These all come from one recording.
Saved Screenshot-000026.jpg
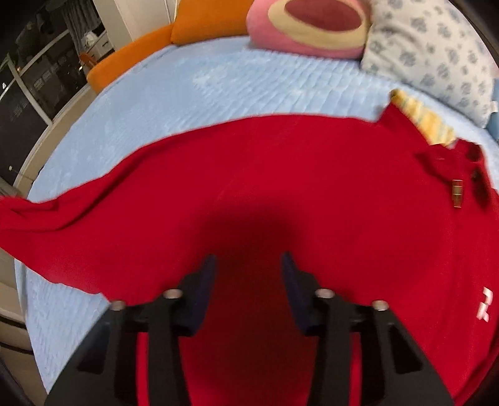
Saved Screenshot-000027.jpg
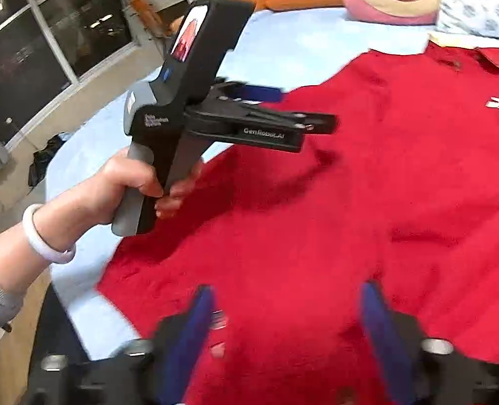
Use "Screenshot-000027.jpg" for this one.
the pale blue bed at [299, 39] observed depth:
747mm.
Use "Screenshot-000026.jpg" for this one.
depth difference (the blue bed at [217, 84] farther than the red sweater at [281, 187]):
137mm.
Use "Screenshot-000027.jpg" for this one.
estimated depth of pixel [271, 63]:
675mm.
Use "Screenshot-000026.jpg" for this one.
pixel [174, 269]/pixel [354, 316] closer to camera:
Pixel [354, 316].
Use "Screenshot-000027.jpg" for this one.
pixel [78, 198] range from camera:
207mm.
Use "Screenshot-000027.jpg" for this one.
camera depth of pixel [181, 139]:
216mm.
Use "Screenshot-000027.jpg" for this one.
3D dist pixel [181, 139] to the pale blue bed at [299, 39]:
692mm.
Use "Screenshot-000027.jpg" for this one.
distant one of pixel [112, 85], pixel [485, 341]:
Pixel [112, 85].
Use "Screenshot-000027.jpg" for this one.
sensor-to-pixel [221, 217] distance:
330mm.
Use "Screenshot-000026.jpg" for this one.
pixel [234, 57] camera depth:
369mm.
